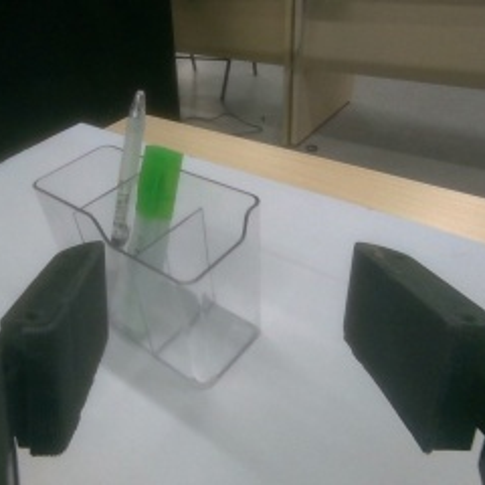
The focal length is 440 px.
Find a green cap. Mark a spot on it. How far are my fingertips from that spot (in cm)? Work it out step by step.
Where the fingertips would meet: at (222, 268), depth: about 11.2 cm
Green cap: at (162, 160), depth: about 25.1 cm
Ahead = object depth - fingertip depth = 25.1 - 11.2 = 13.9 cm
Right of the fingertips: about -2.3 cm
Down from the fingertips: about -5.3 cm
Total distance = sqrt(ahead^2 + right^2 + down^2) = sqrt(13.9^2 + (-2.3)^2 + (-5.3)^2) = 15.1 cm
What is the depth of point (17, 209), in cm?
43.7
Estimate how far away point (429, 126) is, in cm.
189.9
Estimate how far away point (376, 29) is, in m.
1.47
